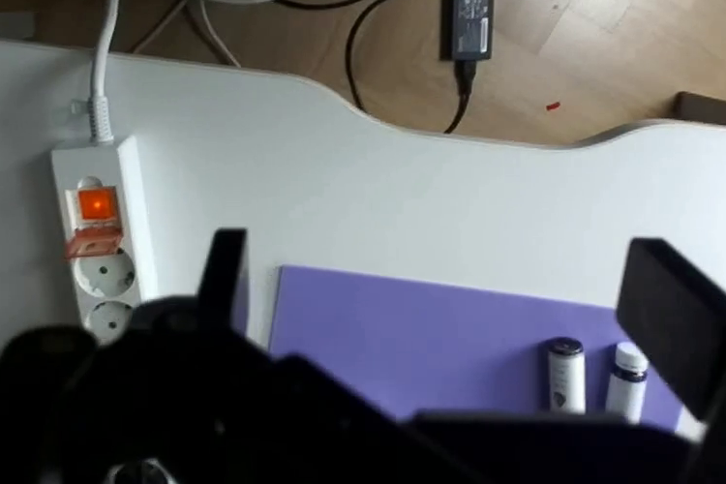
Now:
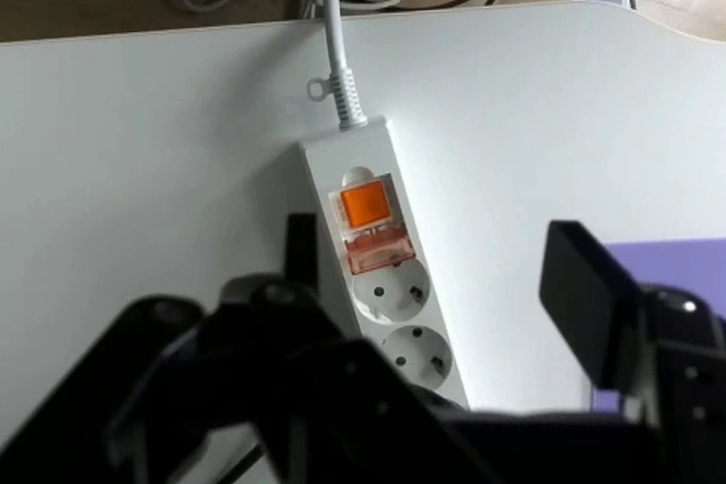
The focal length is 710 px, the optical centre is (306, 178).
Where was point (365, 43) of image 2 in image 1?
[129, 76]
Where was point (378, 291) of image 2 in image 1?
[103, 270]
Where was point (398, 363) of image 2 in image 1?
[110, 326]
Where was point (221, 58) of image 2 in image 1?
[15, 68]
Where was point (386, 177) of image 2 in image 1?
[112, 188]
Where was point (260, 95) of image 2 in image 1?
[37, 102]
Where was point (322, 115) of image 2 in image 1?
[83, 127]
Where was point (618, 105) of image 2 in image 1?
[312, 160]
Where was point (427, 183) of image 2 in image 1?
[160, 193]
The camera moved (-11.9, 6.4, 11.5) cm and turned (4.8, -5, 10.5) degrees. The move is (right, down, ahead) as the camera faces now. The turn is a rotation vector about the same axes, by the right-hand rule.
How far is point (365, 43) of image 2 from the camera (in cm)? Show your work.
Match in image 1: (129, 76)
Lens distortion: small
With the camera's turn undone = (129, 76) rotated by (-4.8, 5, -10.5) degrees = (184, 165)
Shift in x = 184 - 365 = -181 px
Pixels from centre = 184 - 306 = -122 px
Depth = (focal length · move right - pixels from centre · move ahead) / shift = (710 · (-11.9) - (-122) · 11.5) / (-181) = (-8449 - (-1403)) / (-181) = -7046 / (-181) = 38.9 cm
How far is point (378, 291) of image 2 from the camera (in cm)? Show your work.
Match in image 1: (103, 270)
Lens distortion: small
With the camera's turn undone = (103, 270) rotated by (-4.8, 5, -10.5) degrees = (191, 359)
Shift in x = 191 - 378 = -187 px
Pixels from centre = 191 - 306 = -115 px
Depth = (focal length · move right - pixels from centre · move ahead) / shift = (710 · (-11.9) - (-115) · 11.5) / (-187) = (-8449 - (-1322.5)) / (-187) = -7126.5 / (-187) = 38.1 cm
